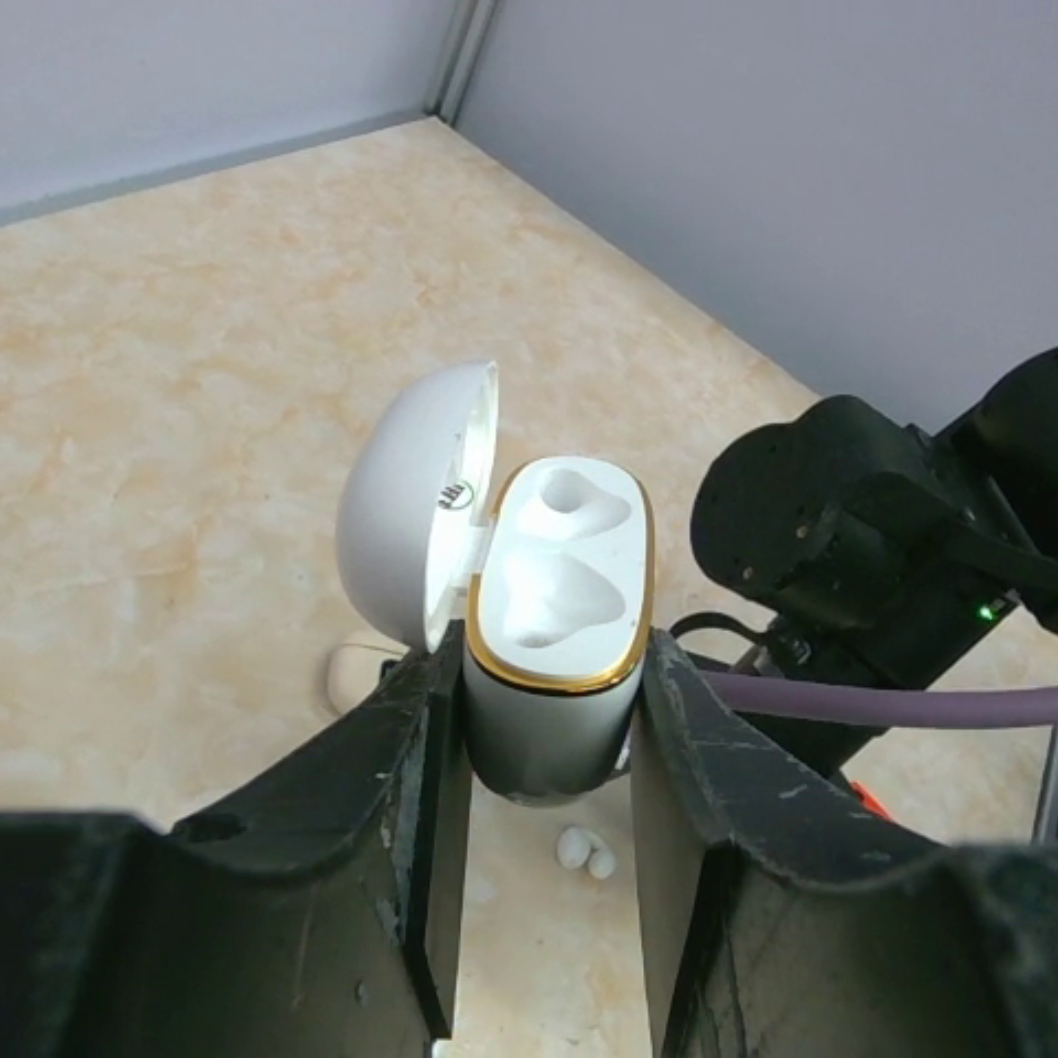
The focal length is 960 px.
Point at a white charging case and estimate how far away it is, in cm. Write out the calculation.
Position in the image: (527, 563)
Endpoints: (392, 401), (627, 723)
Size in pixels = sqrt((627 - 392)^2 + (723 - 401)^2) = 399 px
Actual size: about 5.2 cm
Depth = focal length * actual size / size in pixels = 960 * 5.2 / 399 = 12.5 cm
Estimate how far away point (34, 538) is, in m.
0.439
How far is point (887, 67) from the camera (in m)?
0.740
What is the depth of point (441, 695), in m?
0.110
